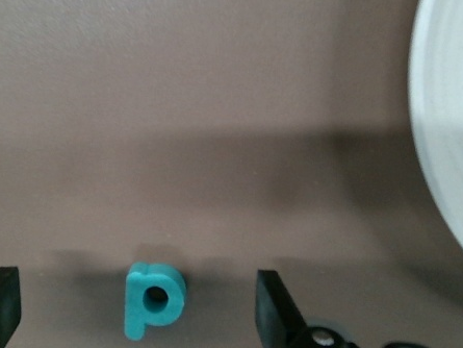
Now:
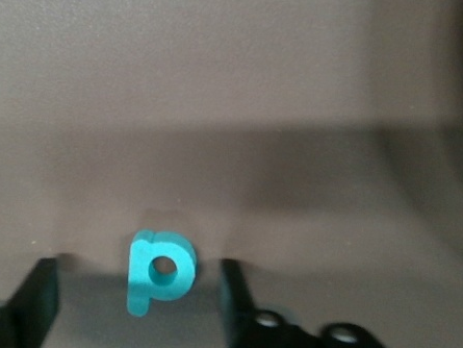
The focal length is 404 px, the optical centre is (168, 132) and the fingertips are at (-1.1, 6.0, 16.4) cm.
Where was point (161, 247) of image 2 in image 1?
[154, 278]
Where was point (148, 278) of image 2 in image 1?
[142, 306]
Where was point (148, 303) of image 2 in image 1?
[143, 328]
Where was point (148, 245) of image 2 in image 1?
[142, 277]
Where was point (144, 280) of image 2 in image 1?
[139, 308]
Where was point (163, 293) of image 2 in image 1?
[157, 319]
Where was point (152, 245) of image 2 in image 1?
[146, 277]
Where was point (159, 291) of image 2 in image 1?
[153, 317]
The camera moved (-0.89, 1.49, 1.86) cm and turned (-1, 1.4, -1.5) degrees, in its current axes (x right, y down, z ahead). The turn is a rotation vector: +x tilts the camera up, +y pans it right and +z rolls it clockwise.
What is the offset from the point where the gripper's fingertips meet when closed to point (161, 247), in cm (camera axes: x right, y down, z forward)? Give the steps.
In image 1: (154, 278)
Lens distortion: small
Without the rotation = (154, 278) rotated by (1, -1.4, 1.5) degrees = (141, 270)
Shift in y = 270 − 247 = 23 px
Pixels from centre = 270 − 132 = 138 px
Depth = (focal length × move down − pixels from centre × move ahead) / shift = (404 × 1.49 − 138 × 1.86) / 23 = (601.96 − 256.68) / 23 = 345.28 / 23 = 15.0 cm
Right of the camera = (x − centre x) × depth / focal length = (161 − 168) × 15.0 / 404 = -0.3 cm
Down from the camera = (y − centre y) × depth / focal length = (247 − 132) × 15.0 / 404 = 4.3 cm
From the fingertips = (right, down, depth) − fingertips = (-0.3, 4.3, 15.0) − (-1.1, 6.0, 16.4) = (0.8, -1.7, -1.4) cm
Would closing now pinch that exact spot? no
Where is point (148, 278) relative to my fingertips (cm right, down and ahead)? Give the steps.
In image 1: (142, 306)
Lens distortion: small
Without the rotation = (142, 306) rotated by (1, -1.4, 1.5) degrees = (128, 297)
Shift in x = 128 − 148 = -20 px
Pixels from centre = 128 − 168 = -40 px
Depth = (focal length × move right − pixels from centre × move ahead) / shift = (404 × (-0.89) − (-40) × 1.86) / (-20) = (-359.56 − (-74.4)) / (-20) = -285.16 / (-20) = 14.3 cm
Right of the camera = (x − centre x) × depth / focal length = (148 − 168) × 14.3 / 404 = -0.7 cm
Down from the camera = (y − centre y) × depth / focal length = (278 − 132) × 14.3 / 404 = 5.2 cm
From the fingertips = (right, down, depth) − fingertips = (-0.7, 5.2, 14.3) − (-1.1, 6.0, 16.4) = (0.4, -0.8, -2.1) cm
Would closing now pinch that exact spot? maybe
